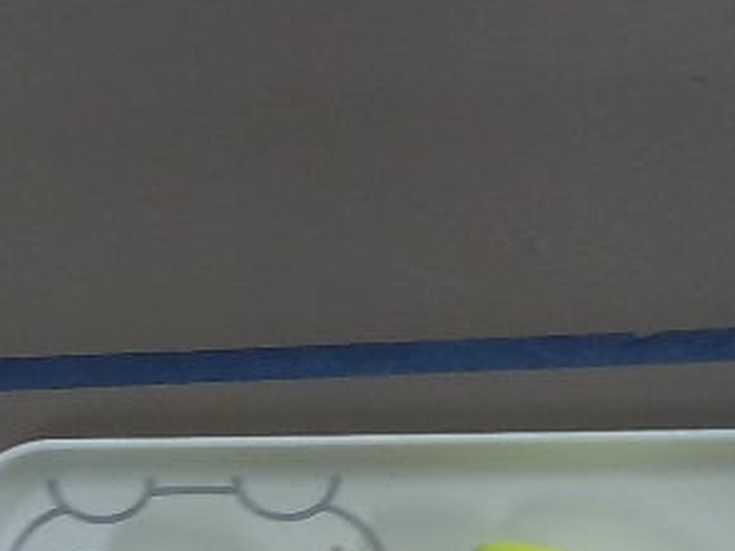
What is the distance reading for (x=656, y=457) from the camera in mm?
336

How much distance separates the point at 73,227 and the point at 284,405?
0.279 feet

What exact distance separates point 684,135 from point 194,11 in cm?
15.4

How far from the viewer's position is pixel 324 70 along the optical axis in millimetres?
359

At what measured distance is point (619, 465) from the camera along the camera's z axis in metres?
0.336

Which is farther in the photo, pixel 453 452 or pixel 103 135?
pixel 103 135

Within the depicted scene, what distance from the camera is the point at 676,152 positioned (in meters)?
0.352

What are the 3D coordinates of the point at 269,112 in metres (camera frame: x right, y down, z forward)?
(-0.030, -0.050, 0.358)

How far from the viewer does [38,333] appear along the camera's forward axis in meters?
0.349

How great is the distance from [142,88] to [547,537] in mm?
183

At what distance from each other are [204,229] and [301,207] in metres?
0.030

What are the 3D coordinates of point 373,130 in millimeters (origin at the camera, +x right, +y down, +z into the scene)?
(2, -44, 356)

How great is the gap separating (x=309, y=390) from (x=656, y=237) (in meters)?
0.114

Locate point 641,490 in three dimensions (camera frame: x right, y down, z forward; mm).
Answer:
(80, 63, 336)

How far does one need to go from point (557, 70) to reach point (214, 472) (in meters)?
0.160

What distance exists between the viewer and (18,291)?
1.152ft

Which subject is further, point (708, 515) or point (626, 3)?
point (626, 3)

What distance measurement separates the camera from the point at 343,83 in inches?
14.12

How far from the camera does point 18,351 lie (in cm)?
34.8

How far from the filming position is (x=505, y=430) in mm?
341

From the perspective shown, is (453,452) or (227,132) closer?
(453,452)
